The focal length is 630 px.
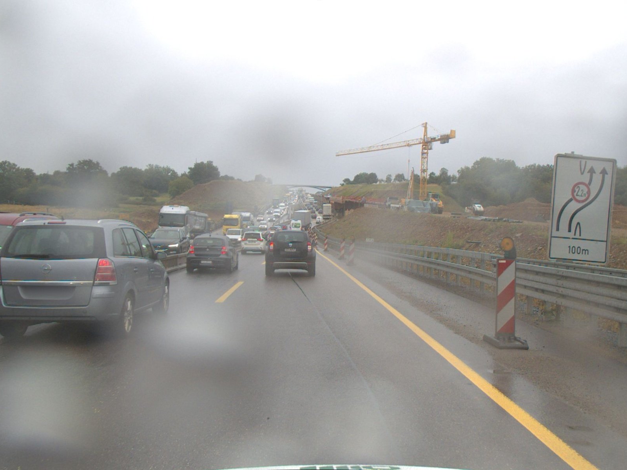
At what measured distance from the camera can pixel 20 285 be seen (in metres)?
7.60

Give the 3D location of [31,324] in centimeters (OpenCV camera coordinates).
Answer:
(-338, 102, 761)

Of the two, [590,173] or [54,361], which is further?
[590,173]

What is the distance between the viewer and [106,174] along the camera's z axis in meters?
7.83

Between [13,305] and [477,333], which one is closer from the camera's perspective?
[13,305]

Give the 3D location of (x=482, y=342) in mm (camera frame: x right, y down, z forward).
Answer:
(2437, 1479, 9121)

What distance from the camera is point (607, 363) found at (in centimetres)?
796

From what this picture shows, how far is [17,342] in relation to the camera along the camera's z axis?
7.59 meters

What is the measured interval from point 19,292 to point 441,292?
18.6 ft

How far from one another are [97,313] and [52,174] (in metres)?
1.71

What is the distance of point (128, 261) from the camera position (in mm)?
7875

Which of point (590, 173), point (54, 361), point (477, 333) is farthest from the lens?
point (590, 173)

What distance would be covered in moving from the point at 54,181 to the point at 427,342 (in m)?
5.49

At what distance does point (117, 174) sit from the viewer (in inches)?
308

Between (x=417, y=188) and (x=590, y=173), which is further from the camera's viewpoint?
(x=590, y=173)

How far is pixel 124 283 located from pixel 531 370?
222 inches

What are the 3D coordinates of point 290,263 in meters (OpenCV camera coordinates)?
(-0.79, 0.92, 21.71)

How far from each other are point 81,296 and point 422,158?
198 inches

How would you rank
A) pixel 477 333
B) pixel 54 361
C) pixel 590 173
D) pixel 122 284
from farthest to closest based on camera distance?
pixel 590 173 → pixel 477 333 → pixel 122 284 → pixel 54 361

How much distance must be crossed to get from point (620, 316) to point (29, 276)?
8120mm

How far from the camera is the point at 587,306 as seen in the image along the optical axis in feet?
34.1

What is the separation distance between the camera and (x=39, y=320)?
7.62 meters

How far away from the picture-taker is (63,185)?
774 centimetres
